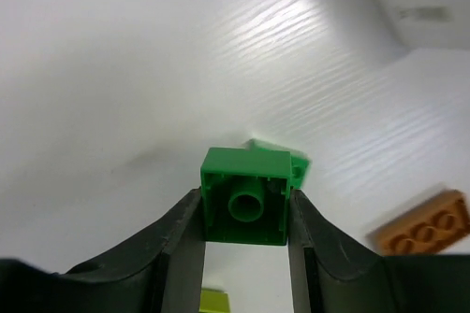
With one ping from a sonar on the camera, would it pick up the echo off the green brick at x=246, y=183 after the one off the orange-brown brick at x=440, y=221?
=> No
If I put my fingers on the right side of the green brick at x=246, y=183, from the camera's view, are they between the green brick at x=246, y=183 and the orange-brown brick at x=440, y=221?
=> Yes
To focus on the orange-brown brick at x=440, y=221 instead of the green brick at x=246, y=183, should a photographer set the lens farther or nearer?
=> Farther
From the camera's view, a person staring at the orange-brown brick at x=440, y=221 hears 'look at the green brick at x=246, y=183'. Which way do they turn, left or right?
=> Left
